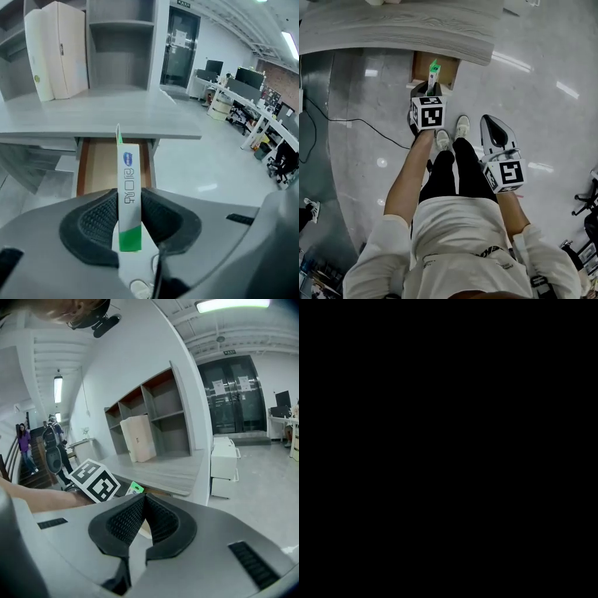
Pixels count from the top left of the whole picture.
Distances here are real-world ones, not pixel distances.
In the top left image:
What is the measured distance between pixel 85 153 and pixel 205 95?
4.091m

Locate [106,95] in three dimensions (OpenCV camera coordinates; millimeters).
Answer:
(-142, -187, 301)

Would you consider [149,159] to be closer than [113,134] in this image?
No

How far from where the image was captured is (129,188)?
0.337 feet

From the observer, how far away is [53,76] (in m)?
0.182

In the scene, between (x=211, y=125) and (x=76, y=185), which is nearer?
(x=76, y=185)

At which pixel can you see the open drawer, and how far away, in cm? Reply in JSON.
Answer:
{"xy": [100, 164], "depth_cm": 27.6}

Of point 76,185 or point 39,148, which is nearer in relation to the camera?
point 76,185

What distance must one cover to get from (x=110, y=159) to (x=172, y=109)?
0.241m

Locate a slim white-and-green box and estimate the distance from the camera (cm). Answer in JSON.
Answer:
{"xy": [128, 164], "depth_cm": 10.8}

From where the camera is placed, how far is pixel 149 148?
10.66 inches

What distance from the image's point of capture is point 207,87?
9.738 ft

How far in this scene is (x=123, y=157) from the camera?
0.108 m

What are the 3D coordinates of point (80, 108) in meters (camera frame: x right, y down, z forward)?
(-0.180, -0.111, 0.215)

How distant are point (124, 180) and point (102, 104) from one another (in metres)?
0.236

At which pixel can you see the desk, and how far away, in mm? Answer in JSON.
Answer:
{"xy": [78, 113], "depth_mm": 193}

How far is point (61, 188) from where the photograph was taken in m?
0.593

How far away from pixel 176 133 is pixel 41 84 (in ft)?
1.470

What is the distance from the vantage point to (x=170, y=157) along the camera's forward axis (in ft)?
4.059

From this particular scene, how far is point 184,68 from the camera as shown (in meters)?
2.808
